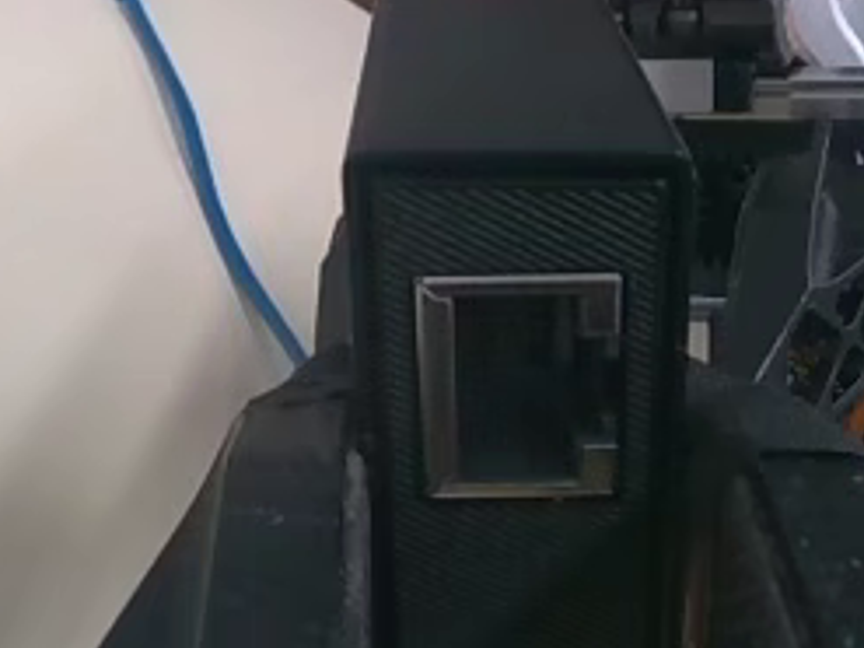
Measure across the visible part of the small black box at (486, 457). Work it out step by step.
Real size: about 1.9 cm
Opposite edges: (365, 457), (680, 457)
Size in the image = 680 - 365 = 315 px
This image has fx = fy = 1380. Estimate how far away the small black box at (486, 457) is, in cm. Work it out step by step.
Depth = focal length * real size / size in the image = 1380 * 1.9 / 315 = 8.3 cm
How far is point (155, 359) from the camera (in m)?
0.357
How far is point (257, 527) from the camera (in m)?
0.074
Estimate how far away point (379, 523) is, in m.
0.086
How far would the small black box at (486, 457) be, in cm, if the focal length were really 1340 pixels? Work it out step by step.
Depth = focal length * real size / size in the image = 1340 * 1.9 / 315 = 8.1 cm
